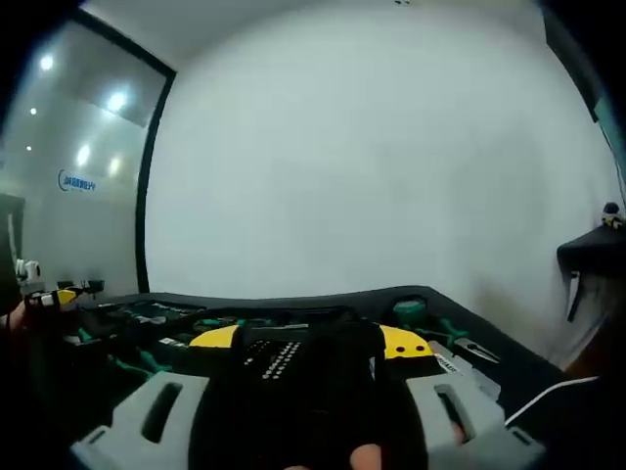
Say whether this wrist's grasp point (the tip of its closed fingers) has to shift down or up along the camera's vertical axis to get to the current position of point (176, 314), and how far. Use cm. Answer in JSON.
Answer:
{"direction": "down", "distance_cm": 10.2}

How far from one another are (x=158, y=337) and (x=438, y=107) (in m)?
0.916

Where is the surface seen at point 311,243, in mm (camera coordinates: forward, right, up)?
(619, 1, -25)

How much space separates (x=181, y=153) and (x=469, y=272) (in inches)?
49.49

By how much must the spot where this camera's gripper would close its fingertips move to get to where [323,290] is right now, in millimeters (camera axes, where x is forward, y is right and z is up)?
(477, 25, -111)

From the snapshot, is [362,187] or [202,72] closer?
[362,187]

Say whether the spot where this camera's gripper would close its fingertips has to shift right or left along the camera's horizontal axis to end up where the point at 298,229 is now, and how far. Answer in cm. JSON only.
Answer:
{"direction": "left", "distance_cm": 4.9}

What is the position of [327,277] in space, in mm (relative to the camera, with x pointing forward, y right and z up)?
(603, 47, -127)

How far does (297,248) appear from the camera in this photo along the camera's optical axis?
630 mm

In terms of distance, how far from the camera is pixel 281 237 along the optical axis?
64.5 centimetres

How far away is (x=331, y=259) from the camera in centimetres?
60.2

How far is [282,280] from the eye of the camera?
0.639 m

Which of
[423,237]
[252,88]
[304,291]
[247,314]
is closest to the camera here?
[247,314]

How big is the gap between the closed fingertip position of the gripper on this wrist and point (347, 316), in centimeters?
14.2

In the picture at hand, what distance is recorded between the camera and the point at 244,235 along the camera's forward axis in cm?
68.2

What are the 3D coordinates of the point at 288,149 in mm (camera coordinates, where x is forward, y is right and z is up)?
(651, -78, 287)

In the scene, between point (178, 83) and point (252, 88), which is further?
point (178, 83)

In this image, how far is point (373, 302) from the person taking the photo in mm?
394

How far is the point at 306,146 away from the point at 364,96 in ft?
0.919

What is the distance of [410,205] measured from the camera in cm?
54.2

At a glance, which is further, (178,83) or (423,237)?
(178,83)

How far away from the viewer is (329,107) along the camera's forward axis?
0.618 m

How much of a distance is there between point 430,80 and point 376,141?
1.236ft

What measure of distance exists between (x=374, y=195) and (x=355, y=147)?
163mm

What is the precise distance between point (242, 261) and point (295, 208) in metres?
0.263

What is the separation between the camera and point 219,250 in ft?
2.321

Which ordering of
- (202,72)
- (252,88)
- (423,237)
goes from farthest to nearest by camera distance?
(202,72)
(252,88)
(423,237)
